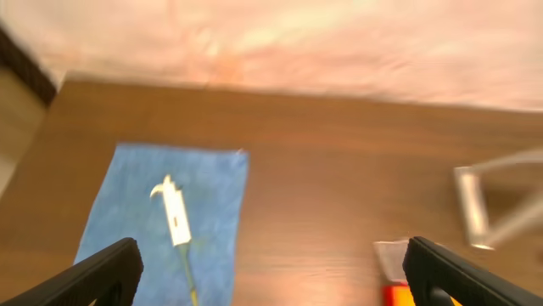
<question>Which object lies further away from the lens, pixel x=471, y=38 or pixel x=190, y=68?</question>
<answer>pixel x=190, y=68</answer>
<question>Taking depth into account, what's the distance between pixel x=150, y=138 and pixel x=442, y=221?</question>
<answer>645 mm</answer>
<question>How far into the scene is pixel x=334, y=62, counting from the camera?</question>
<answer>602 mm</answer>
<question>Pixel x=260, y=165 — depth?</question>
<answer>598 mm</answer>
